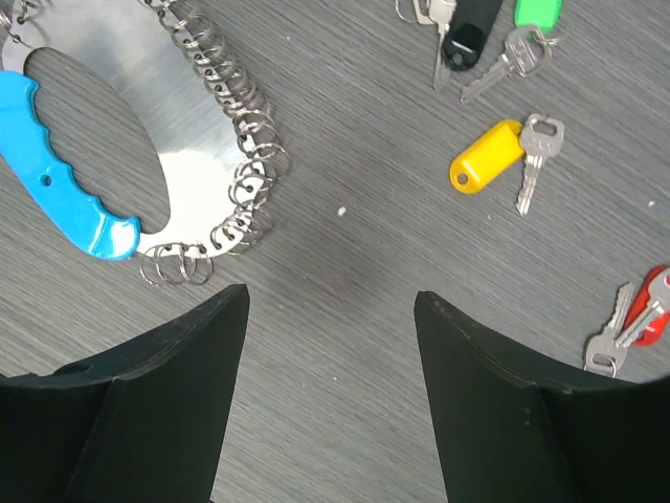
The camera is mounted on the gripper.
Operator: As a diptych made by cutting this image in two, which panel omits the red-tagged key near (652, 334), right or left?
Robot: left
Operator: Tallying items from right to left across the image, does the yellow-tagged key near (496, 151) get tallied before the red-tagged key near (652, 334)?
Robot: no
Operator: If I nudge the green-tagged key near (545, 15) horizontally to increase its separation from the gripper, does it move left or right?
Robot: right
